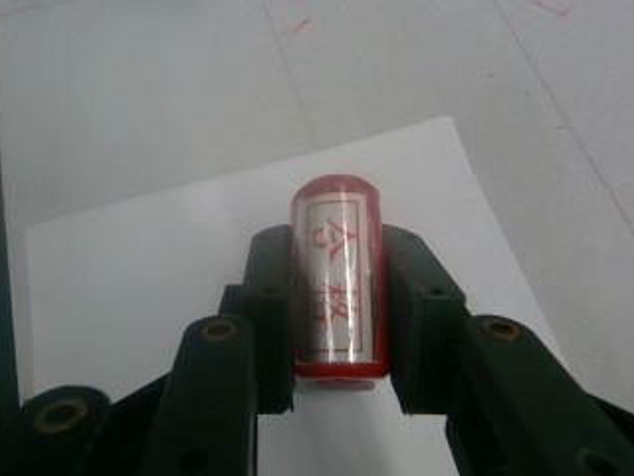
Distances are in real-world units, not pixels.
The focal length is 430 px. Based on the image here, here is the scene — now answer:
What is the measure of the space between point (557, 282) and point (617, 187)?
0.144ft

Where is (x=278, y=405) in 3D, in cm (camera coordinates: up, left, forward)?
(-3.0, 0.7, 7.7)

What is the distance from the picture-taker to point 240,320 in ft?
0.239

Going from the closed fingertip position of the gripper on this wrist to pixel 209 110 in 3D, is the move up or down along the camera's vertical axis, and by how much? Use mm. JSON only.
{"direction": "up", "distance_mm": 53}

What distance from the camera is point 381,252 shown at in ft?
0.308

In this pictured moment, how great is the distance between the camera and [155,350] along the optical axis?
12.4 centimetres

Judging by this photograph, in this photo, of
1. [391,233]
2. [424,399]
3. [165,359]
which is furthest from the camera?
[165,359]

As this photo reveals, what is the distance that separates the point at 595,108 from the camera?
16.5 cm

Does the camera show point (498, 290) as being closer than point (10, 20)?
Yes

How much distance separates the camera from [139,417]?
64 millimetres

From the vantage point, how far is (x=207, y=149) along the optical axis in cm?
15.0

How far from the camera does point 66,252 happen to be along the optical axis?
13.2 centimetres

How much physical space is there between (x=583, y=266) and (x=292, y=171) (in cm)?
9.9

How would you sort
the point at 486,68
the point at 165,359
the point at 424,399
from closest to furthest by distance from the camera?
1. the point at 424,399
2. the point at 165,359
3. the point at 486,68

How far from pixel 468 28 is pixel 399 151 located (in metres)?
0.068

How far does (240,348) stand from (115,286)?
81 millimetres

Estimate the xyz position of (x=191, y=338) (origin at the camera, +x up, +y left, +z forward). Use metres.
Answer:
(-0.016, 0.020, 0.068)

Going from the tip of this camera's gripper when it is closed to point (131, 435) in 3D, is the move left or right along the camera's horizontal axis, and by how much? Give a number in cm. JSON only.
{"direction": "left", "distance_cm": 3.0}

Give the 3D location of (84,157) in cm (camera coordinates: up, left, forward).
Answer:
(2.8, 8.1, 14.5)

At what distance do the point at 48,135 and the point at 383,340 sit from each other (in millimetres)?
136

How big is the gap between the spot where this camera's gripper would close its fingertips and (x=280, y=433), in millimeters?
49

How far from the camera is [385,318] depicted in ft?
0.292

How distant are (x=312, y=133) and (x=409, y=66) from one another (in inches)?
1.91

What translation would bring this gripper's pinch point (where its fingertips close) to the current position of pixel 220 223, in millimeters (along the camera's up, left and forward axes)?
(11, 34, 25)

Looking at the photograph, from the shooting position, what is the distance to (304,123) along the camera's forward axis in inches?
6.12

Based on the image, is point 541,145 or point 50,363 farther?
point 541,145
